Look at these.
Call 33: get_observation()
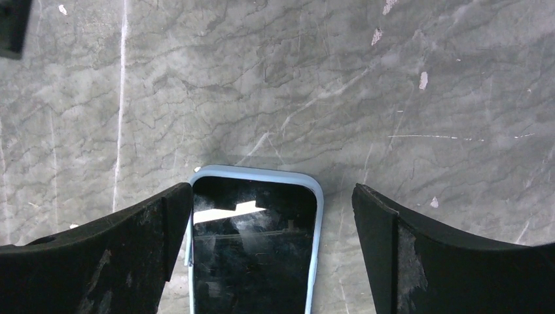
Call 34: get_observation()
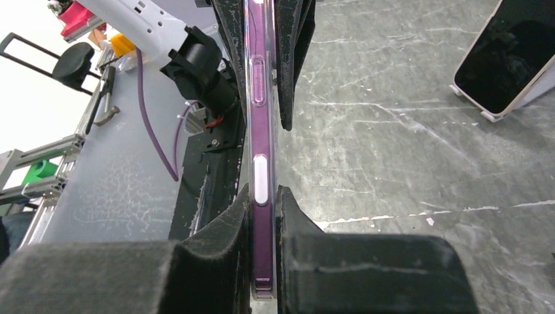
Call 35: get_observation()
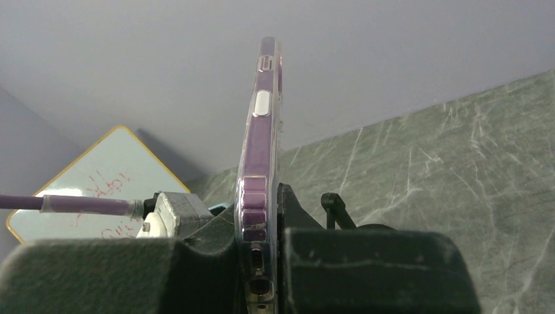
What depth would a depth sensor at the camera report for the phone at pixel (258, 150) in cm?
8.6 cm.
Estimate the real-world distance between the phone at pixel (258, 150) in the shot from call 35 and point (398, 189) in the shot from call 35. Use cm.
42.3 cm.
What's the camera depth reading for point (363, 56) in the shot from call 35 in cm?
52.0 cm.
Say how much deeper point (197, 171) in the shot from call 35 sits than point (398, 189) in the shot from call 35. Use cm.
37.4 cm.
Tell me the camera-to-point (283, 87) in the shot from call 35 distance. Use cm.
59.5 cm.
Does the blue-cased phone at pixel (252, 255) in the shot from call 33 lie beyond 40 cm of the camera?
No.
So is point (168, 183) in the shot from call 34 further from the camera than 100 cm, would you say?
No.
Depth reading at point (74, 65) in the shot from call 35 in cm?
66.3 cm.
